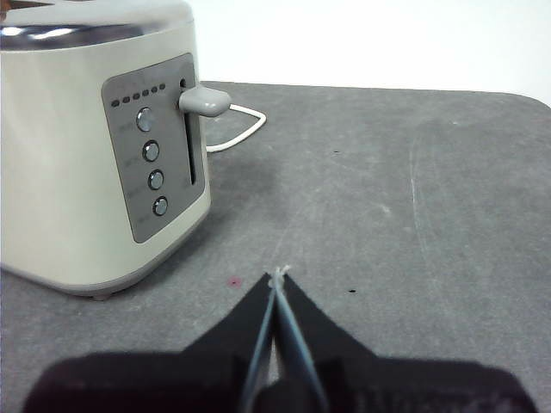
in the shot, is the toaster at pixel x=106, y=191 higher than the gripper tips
yes
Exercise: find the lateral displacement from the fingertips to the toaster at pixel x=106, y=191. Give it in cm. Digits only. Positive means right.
-10.3
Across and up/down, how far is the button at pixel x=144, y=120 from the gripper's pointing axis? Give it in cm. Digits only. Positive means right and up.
[-8.3, 3.5]
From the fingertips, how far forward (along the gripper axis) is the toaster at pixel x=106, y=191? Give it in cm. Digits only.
10.2
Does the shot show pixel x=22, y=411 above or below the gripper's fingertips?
below
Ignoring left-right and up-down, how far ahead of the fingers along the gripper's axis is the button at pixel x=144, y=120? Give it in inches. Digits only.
4.9
